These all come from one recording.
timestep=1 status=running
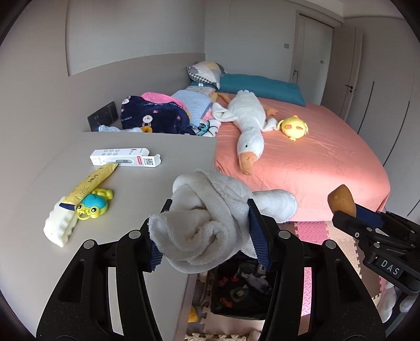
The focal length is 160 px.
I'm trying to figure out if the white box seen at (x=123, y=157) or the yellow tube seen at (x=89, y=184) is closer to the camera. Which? the yellow tube
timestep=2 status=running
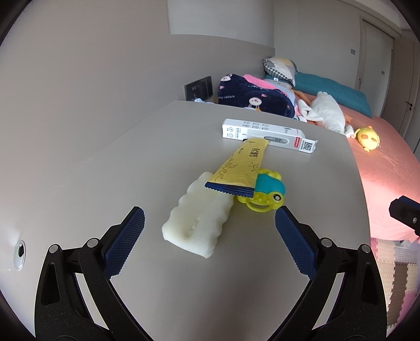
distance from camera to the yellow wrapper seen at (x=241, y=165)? That's 174 millimetres.
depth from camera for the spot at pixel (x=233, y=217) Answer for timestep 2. I'd say 171 millimetres.
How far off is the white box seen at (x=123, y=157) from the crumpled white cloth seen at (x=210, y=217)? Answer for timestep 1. Best guess: 275 millimetres.
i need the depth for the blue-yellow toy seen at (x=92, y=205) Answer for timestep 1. Approximately 196 millimetres.
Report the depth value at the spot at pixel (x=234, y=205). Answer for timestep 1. About 99 millimetres from the camera.
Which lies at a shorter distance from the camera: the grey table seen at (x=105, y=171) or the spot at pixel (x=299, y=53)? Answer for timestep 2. Pretty sure it's the grey table seen at (x=105, y=171).
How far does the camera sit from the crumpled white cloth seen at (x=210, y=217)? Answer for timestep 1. Approximately 91 millimetres.
